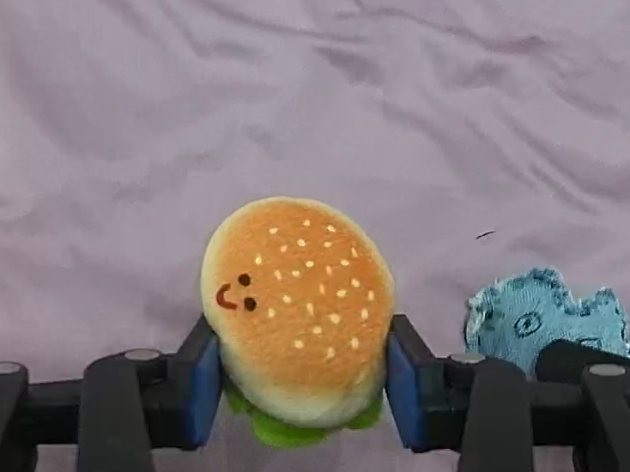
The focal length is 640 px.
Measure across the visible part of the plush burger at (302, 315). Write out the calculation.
True span ≈ 5.5 cm
Edges: (271, 197), (333, 430)
Apparent span = √((333 − 271)² + (430 − 197)²) = 241 px
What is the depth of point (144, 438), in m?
0.077
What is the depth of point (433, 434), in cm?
10.0
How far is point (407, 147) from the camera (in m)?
0.264
